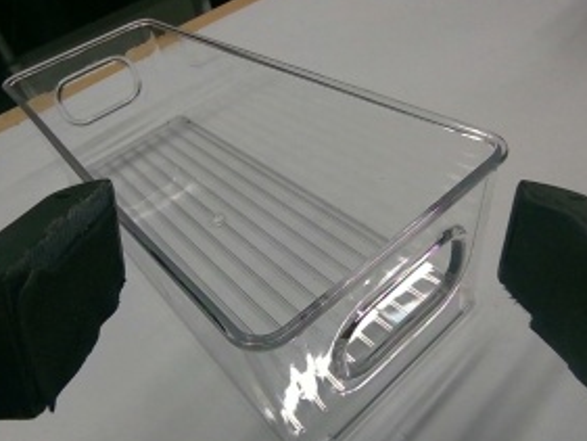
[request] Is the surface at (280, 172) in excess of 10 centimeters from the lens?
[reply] yes
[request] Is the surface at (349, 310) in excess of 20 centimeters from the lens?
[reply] no
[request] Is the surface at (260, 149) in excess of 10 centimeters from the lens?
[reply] yes
